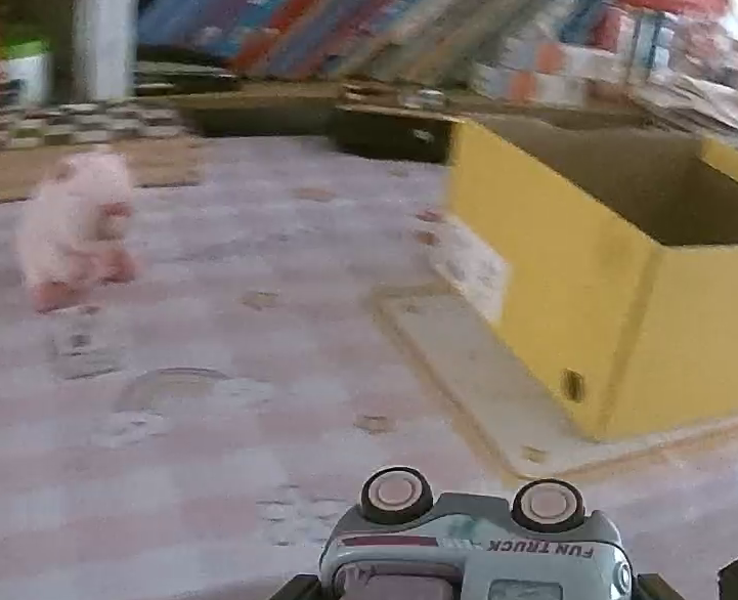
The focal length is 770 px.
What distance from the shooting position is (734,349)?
0.396m

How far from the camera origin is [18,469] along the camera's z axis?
1.099 ft

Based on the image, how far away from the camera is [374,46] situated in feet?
2.986

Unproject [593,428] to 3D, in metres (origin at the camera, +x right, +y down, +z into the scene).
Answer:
(0.121, 0.068, 0.397)

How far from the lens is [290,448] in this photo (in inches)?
14.54

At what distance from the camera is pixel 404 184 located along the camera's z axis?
723mm

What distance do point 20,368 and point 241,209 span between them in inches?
10.47

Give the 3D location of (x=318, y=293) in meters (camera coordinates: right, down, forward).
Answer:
(-0.034, -0.005, 0.515)

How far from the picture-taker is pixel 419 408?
0.410 metres

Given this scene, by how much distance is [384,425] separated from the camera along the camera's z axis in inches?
15.44

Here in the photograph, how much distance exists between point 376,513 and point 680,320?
284mm

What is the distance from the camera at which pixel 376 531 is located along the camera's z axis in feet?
0.418

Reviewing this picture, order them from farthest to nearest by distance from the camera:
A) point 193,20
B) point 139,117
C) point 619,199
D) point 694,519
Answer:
point 193,20 → point 139,117 → point 619,199 → point 694,519

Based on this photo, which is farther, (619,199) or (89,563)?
(619,199)

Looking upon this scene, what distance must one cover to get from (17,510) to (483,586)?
27.2cm

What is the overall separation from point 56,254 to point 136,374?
98 millimetres

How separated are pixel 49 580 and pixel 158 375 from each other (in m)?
0.151

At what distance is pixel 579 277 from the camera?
399 millimetres

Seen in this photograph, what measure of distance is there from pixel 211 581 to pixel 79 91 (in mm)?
656

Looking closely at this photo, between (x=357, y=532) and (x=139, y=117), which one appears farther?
(x=139, y=117)

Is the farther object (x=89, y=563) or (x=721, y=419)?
(x=721, y=419)

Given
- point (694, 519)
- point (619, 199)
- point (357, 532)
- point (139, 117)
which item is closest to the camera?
point (357, 532)

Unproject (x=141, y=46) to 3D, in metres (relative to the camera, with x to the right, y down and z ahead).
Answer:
(-0.261, -0.290, 0.810)
